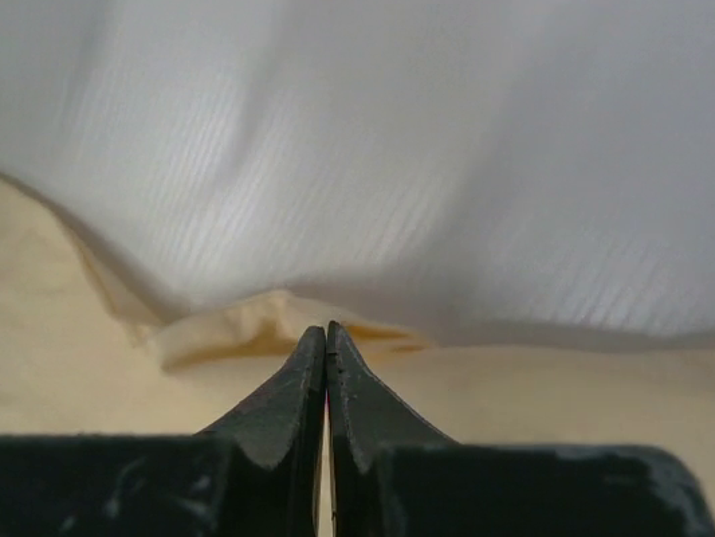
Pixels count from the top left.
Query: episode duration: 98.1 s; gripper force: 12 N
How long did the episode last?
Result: 98.1 s
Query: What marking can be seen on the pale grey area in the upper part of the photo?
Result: Faint diagonal streaks
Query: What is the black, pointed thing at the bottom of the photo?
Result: The gripper's fingers
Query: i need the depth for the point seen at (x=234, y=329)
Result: 196 millimetres
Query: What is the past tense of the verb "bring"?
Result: Brought
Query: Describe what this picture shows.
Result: A dark two-fingered gripper points at the folded edge of a cream-coloured cloth lying against a pale grey surface with faint streaks.
